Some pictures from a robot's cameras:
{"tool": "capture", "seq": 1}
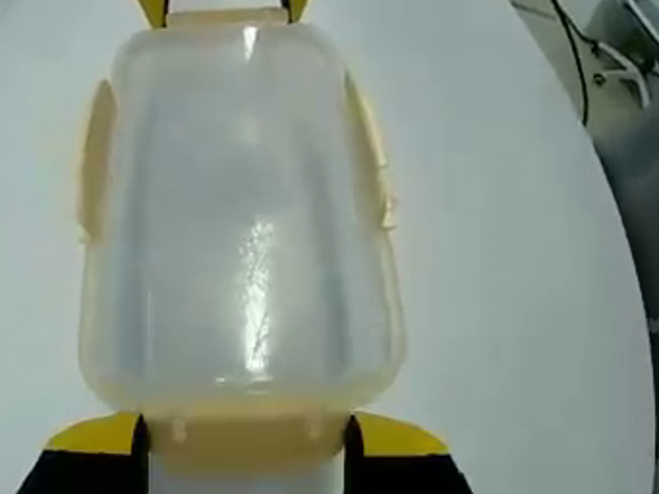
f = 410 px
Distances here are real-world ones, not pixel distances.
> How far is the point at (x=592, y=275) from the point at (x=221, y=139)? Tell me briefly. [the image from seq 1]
~26.1cm
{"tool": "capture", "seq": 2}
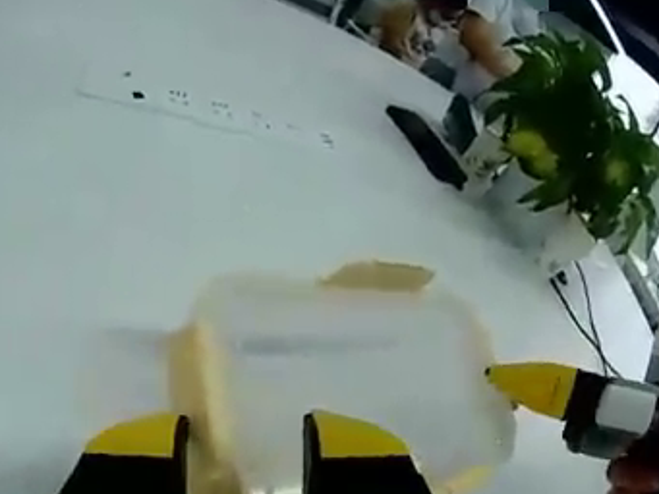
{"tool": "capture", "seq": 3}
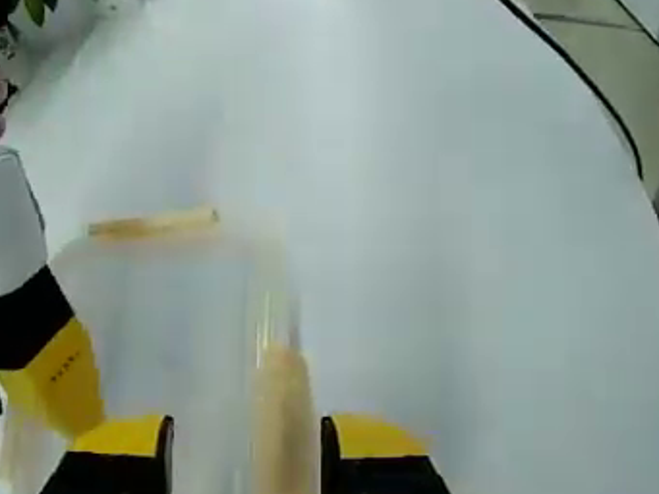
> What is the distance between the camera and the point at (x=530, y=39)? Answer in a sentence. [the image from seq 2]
It's roughly 51.8cm from the lens.
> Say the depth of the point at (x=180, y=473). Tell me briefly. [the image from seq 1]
16.0cm or so.
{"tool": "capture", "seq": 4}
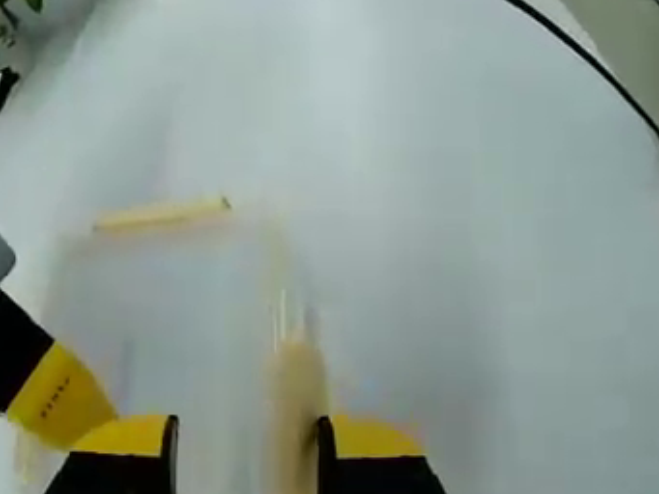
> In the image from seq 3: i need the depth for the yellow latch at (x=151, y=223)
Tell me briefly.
Maybe 24.9cm.
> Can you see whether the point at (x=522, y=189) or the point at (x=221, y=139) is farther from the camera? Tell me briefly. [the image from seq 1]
The point at (x=522, y=189).
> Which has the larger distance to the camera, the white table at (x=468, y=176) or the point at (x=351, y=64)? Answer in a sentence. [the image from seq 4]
The farther one is the point at (x=351, y=64).
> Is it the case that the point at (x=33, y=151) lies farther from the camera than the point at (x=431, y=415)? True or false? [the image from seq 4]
True
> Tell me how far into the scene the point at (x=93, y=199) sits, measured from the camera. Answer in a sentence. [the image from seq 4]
It's 25.7cm away.
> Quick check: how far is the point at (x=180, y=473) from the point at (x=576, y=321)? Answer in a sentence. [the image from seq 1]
I get 24.9cm.
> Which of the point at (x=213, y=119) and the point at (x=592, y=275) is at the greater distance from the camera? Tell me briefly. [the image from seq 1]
The point at (x=592, y=275).
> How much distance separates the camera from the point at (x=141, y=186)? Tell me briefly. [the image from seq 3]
Somewhere near 26.5cm.
